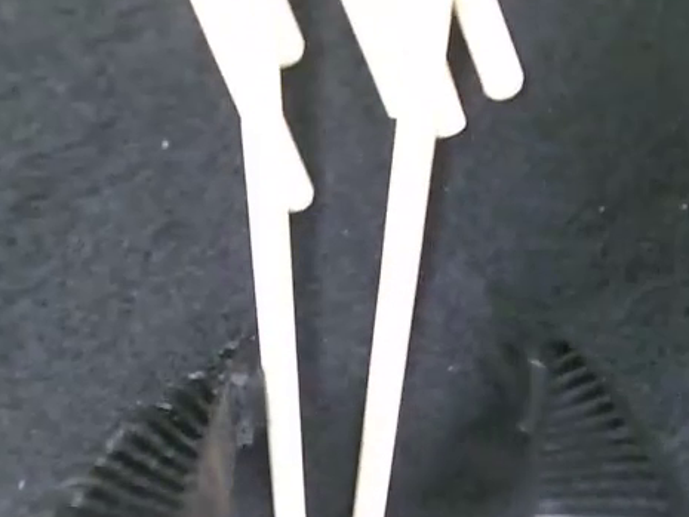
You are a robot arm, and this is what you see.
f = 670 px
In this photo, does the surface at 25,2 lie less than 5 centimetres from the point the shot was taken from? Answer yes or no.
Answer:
No.
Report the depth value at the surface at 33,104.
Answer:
Approx. 9.7 centimetres.
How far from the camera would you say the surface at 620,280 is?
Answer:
Approx. 11.7 centimetres.
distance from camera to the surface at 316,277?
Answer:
Approx. 11.2 centimetres.
